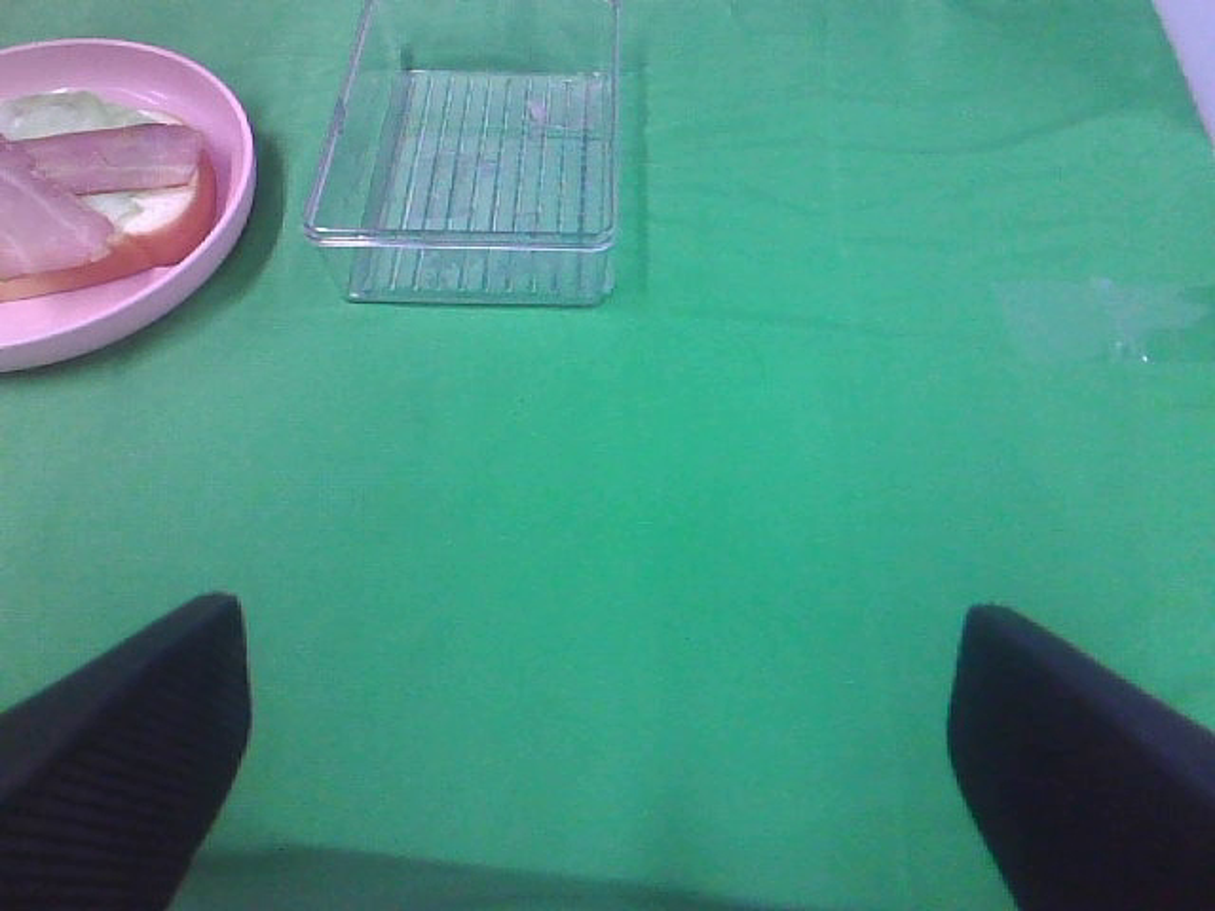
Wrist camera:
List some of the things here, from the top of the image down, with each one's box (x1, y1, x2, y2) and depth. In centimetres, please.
pink plate: [0, 40, 256, 370]; 41.3 cm
bread slice: [0, 91, 218, 302]; 42.5 cm
ham slice: [13, 123, 203, 194]; 44.2 cm
ham slice: [0, 139, 116, 285]; 41.8 cm

